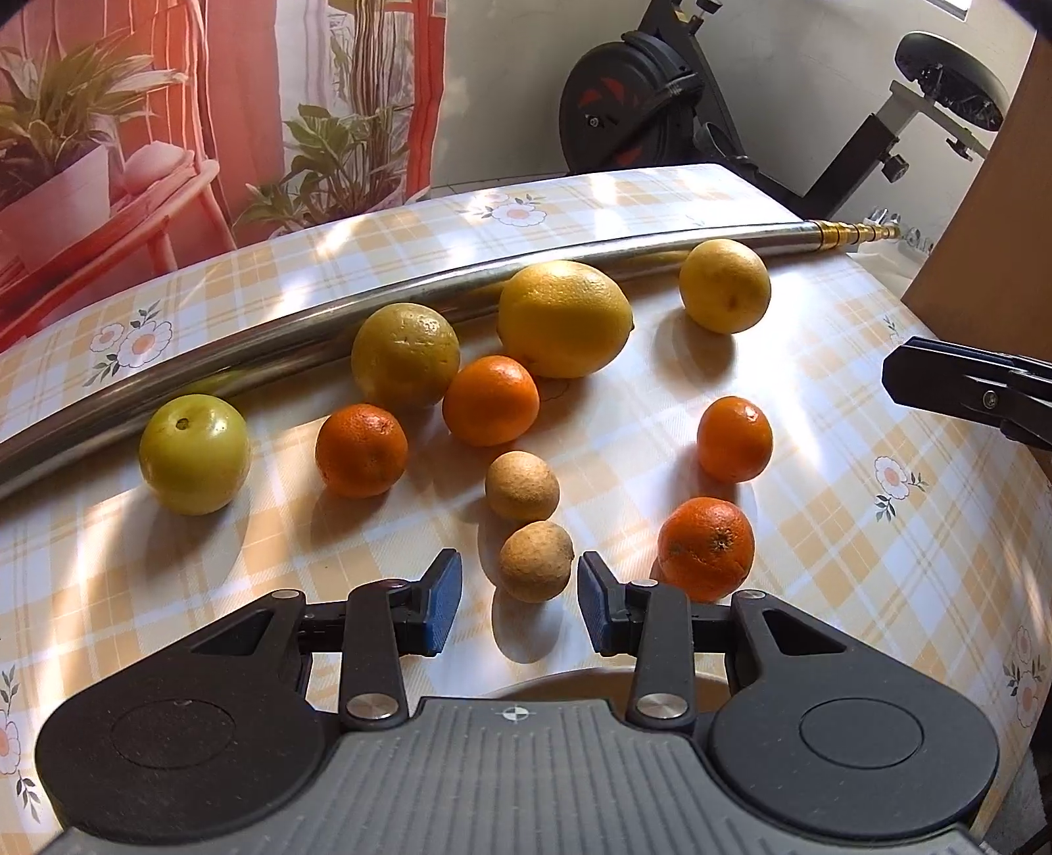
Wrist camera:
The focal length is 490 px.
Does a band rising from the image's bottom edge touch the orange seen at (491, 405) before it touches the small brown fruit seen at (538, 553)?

no

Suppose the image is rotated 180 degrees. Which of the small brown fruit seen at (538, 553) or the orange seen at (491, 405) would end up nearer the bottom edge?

the orange

